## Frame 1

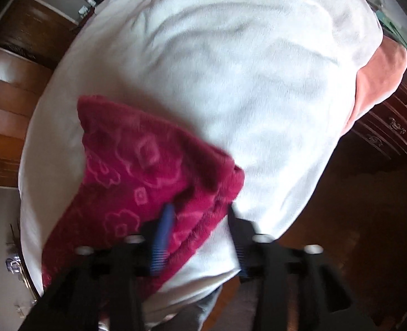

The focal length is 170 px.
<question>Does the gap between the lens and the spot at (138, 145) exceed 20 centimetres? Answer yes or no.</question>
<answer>no</answer>
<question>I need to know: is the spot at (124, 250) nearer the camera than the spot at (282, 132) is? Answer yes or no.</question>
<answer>yes</answer>
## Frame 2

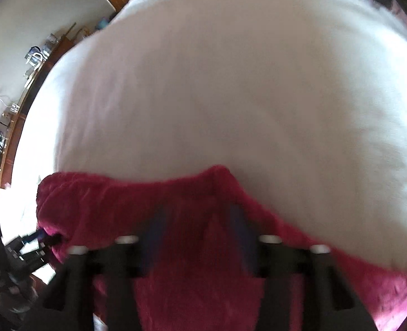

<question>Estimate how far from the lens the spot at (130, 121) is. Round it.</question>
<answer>22 centimetres, roughly.</answer>
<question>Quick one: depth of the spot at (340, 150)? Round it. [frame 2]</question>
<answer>It's about 15 centimetres away.</answer>
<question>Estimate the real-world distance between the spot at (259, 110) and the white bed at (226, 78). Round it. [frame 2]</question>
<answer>Around 6 centimetres.</answer>
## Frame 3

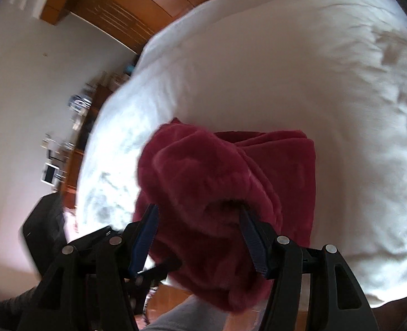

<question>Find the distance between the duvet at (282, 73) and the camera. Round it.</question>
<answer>Roughly 27 centimetres.</answer>
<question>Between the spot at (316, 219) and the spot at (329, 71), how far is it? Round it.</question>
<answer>24 centimetres or so.</answer>
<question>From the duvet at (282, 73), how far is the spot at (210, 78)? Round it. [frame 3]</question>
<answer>My estimate is 17 centimetres.</answer>
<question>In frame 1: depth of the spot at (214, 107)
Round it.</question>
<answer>I'd say 15 centimetres.</answer>
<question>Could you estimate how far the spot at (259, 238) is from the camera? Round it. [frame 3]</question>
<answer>That's 8 centimetres.</answer>
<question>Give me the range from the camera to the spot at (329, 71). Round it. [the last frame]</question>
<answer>The spot at (329, 71) sits about 20 centimetres away.</answer>
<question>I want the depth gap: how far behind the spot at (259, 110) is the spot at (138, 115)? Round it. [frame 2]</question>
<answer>By about 4 centimetres.</answer>
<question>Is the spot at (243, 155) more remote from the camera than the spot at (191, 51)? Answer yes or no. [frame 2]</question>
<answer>no</answer>
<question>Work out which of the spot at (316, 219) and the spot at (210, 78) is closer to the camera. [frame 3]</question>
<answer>The spot at (316, 219) is the nearer one.</answer>
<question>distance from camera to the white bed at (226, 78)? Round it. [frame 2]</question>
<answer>Estimated at 19 centimetres.</answer>
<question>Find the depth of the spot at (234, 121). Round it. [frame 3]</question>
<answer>I'd say 31 centimetres.</answer>
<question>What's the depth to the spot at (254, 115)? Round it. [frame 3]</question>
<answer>About 29 centimetres from the camera.</answer>
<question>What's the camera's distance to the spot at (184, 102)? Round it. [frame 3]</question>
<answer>Looks like 41 centimetres.</answer>
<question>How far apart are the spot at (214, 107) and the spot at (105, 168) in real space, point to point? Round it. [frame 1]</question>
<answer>Close to 11 centimetres.</answer>
